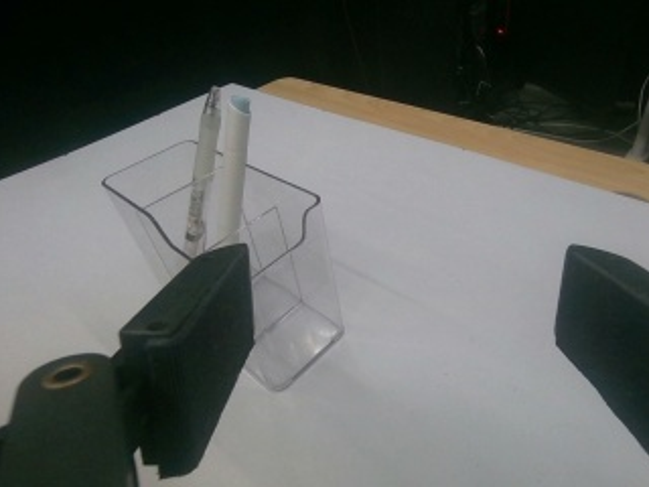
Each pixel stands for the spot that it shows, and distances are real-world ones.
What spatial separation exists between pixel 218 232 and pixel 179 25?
936mm

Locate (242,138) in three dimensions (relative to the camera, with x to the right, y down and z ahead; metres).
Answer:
(-0.044, -0.057, 0.243)

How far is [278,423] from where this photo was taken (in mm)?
241

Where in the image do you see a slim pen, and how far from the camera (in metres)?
[201, 167], 0.275 metres

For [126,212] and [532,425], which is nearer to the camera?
[532,425]

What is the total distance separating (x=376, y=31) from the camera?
4.717 feet

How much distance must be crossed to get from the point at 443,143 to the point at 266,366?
31.3cm

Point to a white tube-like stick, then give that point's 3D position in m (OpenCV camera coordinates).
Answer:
[234,163], at (-0.050, -0.045, 0.249)

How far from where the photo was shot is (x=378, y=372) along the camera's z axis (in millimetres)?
255

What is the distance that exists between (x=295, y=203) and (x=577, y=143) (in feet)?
5.887

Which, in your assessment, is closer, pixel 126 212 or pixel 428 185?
pixel 126 212

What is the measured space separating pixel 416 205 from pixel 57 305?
11.46 inches

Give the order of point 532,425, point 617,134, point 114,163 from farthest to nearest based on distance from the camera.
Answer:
1. point 617,134
2. point 114,163
3. point 532,425

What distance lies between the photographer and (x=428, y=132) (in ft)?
1.679

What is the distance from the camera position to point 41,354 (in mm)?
306

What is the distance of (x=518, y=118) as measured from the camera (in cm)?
188.8

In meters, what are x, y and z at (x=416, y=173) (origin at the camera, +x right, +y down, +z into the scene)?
(0.088, -0.067, 0.416)

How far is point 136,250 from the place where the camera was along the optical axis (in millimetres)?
383

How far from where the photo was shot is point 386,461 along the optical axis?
0.704ft

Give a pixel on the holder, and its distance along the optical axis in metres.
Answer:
(276,305), 0.221 metres
